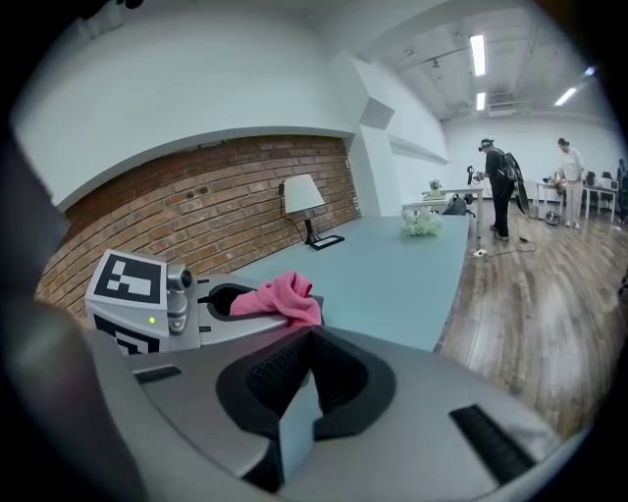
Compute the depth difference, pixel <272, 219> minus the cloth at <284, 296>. 651 mm
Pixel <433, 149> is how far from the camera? 2026 mm
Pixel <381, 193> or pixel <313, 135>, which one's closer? Pixel <313, 135>
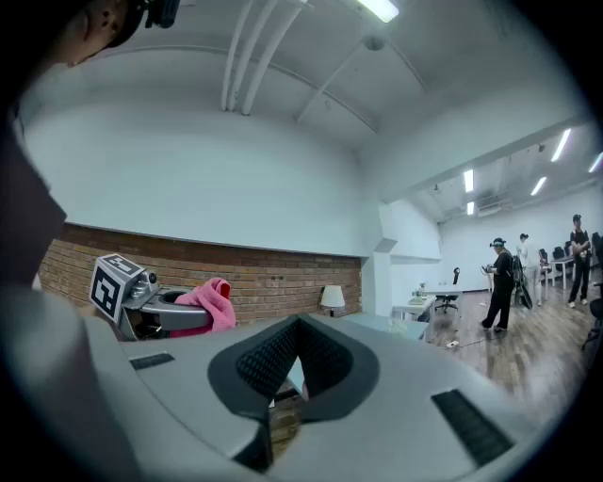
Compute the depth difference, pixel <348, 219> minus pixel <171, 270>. 761 mm
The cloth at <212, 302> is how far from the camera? 177 mm
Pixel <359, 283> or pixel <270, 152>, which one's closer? Pixel <270, 152>
